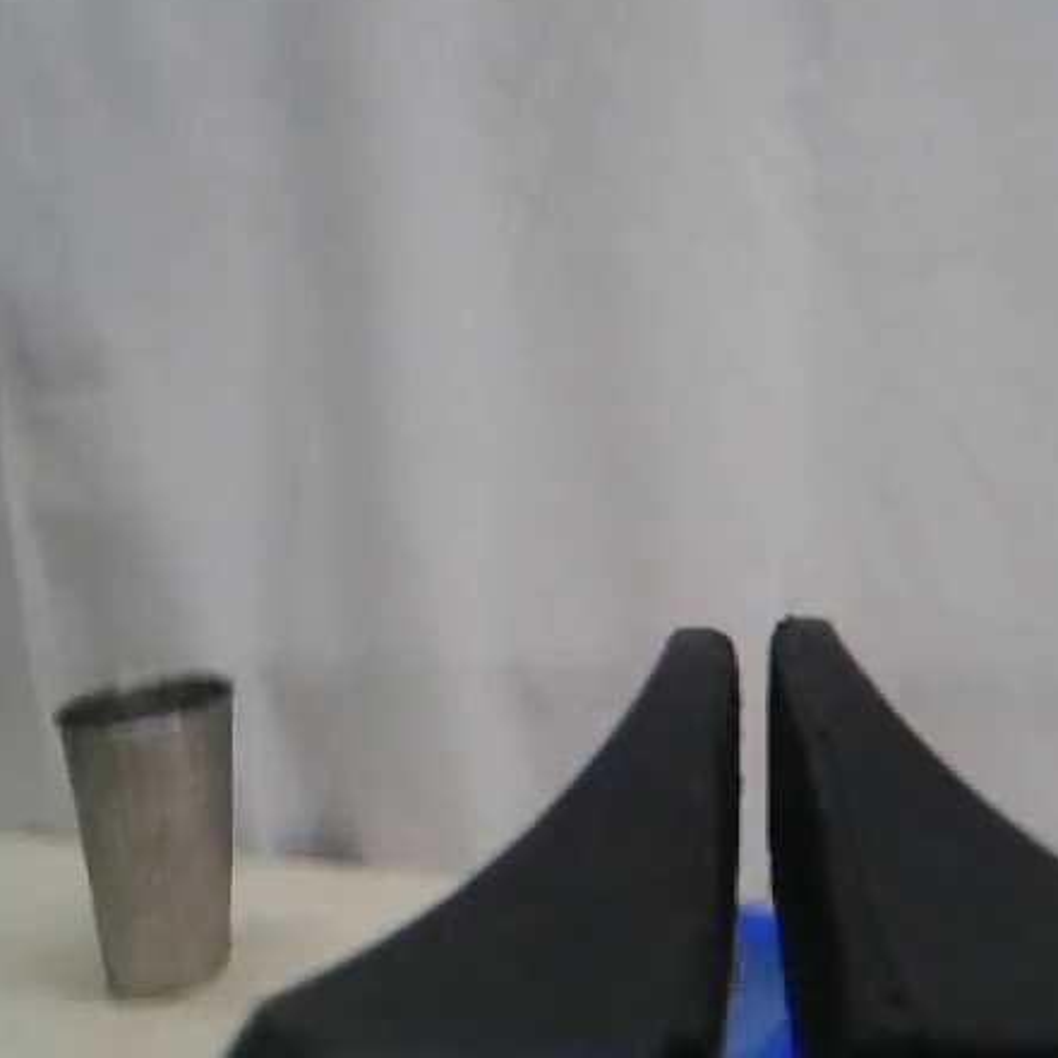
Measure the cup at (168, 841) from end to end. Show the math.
Physical size ≈ 17.4 cm
Edge pixels: (140, 685), (196, 987)
Size in the image = √((196 − 140)² + (987 − 685)²) = 307 px
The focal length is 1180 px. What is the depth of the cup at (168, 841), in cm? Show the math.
Distance = focal length × physical size ÷ size in the image = 1180 × 17.4 ÷ 307 = 66.9 cm
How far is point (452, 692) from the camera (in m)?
0.784
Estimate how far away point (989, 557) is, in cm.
67.3
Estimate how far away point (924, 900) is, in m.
0.066
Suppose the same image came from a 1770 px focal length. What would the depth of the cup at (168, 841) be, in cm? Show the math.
Distance = focal length × physical size ÷ size in the image = 1770 × 17.4 ÷ 307 = 100.3 cm
